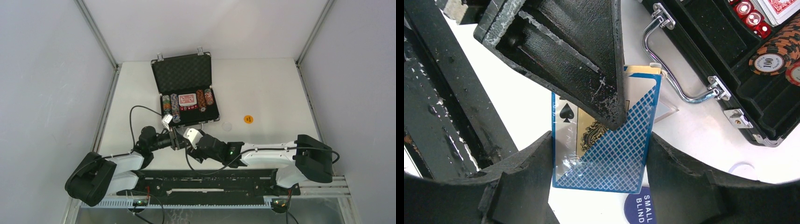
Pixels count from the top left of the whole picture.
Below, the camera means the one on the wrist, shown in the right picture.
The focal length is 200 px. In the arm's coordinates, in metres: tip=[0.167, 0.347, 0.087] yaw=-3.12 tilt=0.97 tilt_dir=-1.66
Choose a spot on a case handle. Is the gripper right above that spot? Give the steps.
Case handle: at (670, 70)
Spot straight below the gripper: (601, 134)
Gap right in the picture ≈ 0.098 m
Gap up in the picture ≈ 0.076 m
Picture right, in the arm's axes = (cos(yaw), sin(yaw)) = (cos(-3.12), sin(-3.12)) = (-1.000, -0.022)
Picture up, in the arm's axes = (-sin(yaw), cos(yaw)) = (0.022, -1.000)
Move = gap right × picture right + gap up × picture up = 0.098 × (-1.000, -0.022) + 0.076 × (0.022, -1.000) = (-0.096, -0.078) m
Target = tip + move = (0.167, 0.347) + (-0.096, -0.078) = (0.071, 0.269) m
Length of the move = √((-0.096)² + (-0.078)²) = 0.124 m
Lined up (within 0.02 m)? 0.124 ≥ 0.02, so no
